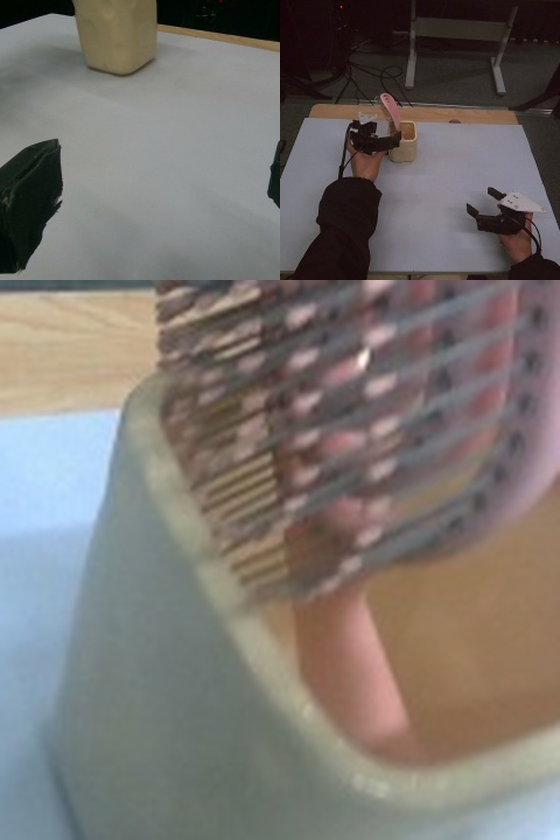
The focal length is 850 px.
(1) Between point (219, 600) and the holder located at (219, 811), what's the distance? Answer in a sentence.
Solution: That's roughly 3.3cm.
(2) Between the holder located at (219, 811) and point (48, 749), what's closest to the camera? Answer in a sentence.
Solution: The nearer one is the holder located at (219, 811).
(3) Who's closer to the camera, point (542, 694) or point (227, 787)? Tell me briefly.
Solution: Should be point (227, 787).
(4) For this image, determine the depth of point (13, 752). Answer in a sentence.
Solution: It's 20.3cm away.
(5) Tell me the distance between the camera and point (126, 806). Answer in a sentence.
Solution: It's roughly 15.7cm from the lens.
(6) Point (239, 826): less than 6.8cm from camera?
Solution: nope
